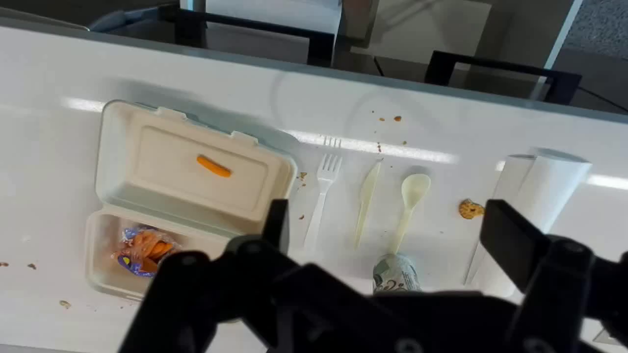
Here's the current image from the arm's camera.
Let me know the depth of the loose orange stick at x=214, y=167. Measure in cm.
Answer:
~46.0 centimeters
Guess how far pixel x=532, y=287 is from the lens. Measure in cm.
Answer:
~9.0 centimeters
How far is pixel x=217, y=159 from me, looking through this camera? Measure in cm.
Answer:
~45.9 centimeters
How far apart, point to point, are the loose orange stick at x=214, y=167 and pixel x=101, y=145? Measure in cm.
Answer:
~12.9 centimeters
